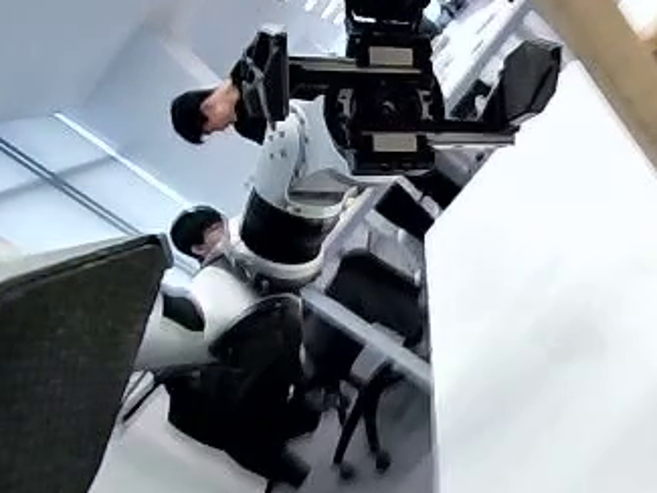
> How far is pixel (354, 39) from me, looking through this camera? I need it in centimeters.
30.5 centimetres.
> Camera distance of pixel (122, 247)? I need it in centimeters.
Roughly 9.2 centimetres.
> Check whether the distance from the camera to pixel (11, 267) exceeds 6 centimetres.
Yep
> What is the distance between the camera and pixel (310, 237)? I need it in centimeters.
Somewhere near 44.6 centimetres.
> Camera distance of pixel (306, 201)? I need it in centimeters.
About 41.8 centimetres from the camera.
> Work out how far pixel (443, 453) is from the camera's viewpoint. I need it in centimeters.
It's about 40.6 centimetres away.
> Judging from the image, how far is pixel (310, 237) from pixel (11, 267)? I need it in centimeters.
My estimate is 36.8 centimetres.
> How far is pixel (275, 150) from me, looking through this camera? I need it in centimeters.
Maybe 40.5 centimetres.
